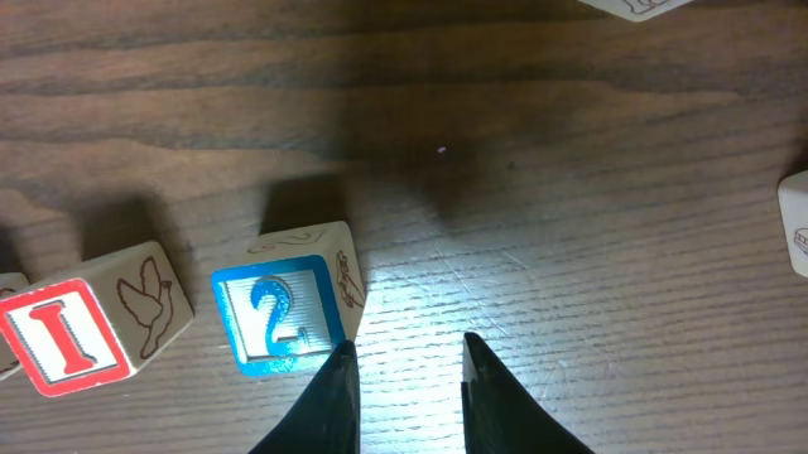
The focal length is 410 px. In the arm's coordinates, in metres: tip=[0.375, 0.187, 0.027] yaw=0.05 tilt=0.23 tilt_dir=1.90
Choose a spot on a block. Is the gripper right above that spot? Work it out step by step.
Block: at (94, 320)
Spot straight below the gripper: (407, 311)
Gap right in the image ≈ -0.078 m
Gap up in the image ≈ 0.008 m, after correcting for the viewing angle (in raw pixels, the point is below the landing spot)
Image right, in the arm's axes = (cos(yaw), sin(yaw)) = (cos(0.05), sin(0.05)) = (0.999, 0.050)
Image up, in the arm's axes = (-sin(yaw), cos(yaw)) = (-0.050, 0.999)
Move = gap right × image right + gap up × image up = -0.078 × (0.999, 0.050) + 0.008 × (-0.050, 0.999) = (-0.078, 0.004) m
Target = tip + move = (0.375, 0.187) + (-0.078, 0.004) = (0.297, 0.191) m
Distance to move = √((-0.078)² + 0.004²) = 0.078 m
Lined up (within 0.02 m)? 0.078 ≥ 0.02, so no
